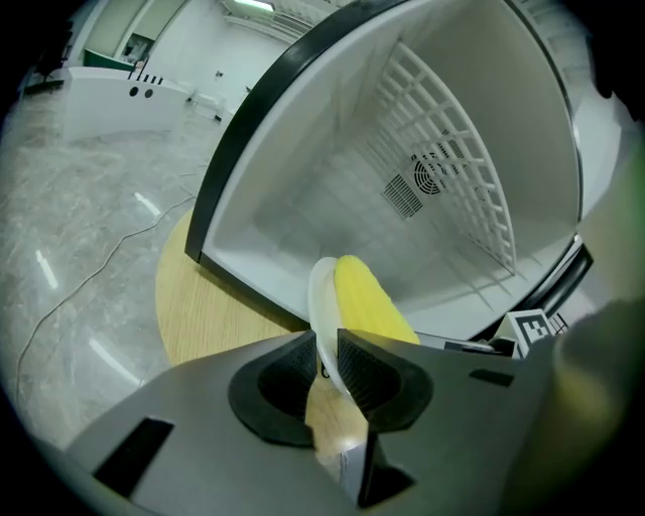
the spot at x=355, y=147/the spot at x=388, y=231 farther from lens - the spot at x=388, y=231
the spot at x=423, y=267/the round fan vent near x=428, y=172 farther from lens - the spot at x=423, y=267
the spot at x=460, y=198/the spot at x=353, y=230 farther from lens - the spot at x=353, y=230
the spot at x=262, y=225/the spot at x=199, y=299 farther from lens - the spot at x=262, y=225
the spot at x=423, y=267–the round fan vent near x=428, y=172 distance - 22cm
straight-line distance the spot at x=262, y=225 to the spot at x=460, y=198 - 32cm
